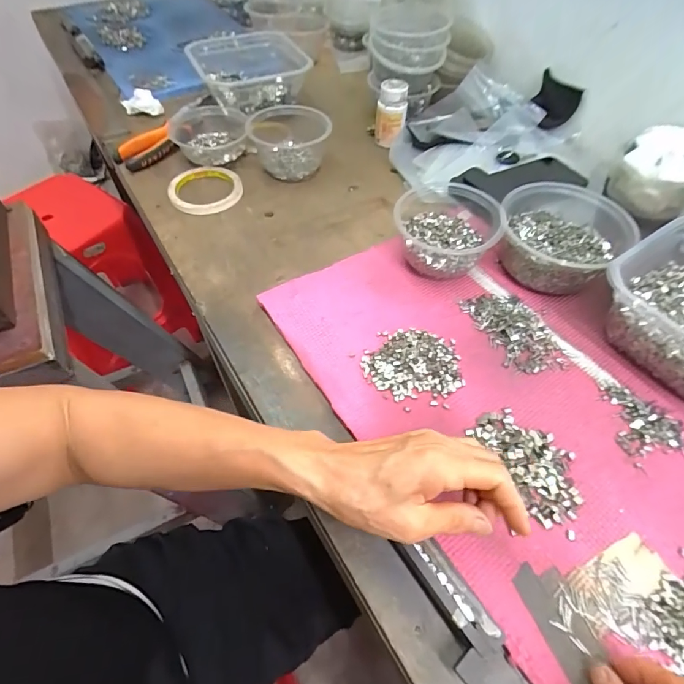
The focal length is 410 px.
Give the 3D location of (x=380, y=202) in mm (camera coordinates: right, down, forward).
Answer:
(55, -198, 580)

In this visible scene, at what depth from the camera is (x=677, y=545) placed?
0.306 metres

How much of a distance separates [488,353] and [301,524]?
332mm

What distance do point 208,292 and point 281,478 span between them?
264mm

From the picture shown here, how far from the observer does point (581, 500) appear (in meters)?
0.324

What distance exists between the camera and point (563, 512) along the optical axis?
1.040ft

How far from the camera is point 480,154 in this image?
23.95 inches

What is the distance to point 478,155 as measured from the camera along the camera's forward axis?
1.997 feet

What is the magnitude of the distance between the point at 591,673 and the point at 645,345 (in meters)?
0.265

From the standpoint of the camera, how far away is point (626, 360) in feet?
1.327

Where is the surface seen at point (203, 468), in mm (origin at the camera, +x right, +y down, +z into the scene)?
(-95, 87, 280)

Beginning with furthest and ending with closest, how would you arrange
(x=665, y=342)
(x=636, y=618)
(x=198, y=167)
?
(x=198, y=167), (x=665, y=342), (x=636, y=618)

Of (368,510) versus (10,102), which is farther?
(10,102)

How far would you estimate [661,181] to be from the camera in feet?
1.551

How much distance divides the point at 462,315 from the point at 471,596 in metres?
0.258

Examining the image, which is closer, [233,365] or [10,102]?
[233,365]

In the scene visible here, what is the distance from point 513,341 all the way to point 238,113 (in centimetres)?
52.8

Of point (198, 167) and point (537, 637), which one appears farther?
point (198, 167)

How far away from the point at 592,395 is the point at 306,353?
0.272 metres

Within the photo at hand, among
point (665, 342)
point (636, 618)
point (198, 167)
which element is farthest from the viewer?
point (198, 167)

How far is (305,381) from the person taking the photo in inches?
15.52

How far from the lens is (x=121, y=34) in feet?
2.754

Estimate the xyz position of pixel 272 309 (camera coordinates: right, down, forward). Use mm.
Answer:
(-74, -35, 437)
